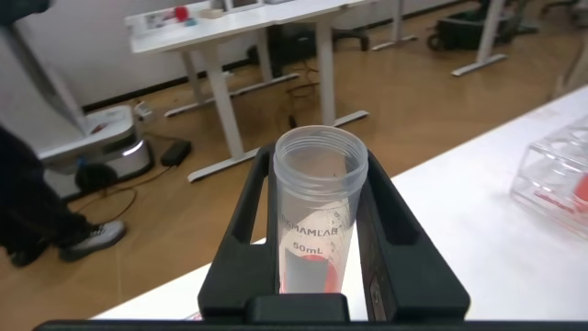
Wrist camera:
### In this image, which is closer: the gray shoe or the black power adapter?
gray shoe

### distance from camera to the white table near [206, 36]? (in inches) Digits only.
47.3

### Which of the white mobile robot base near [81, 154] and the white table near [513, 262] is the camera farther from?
white mobile robot base

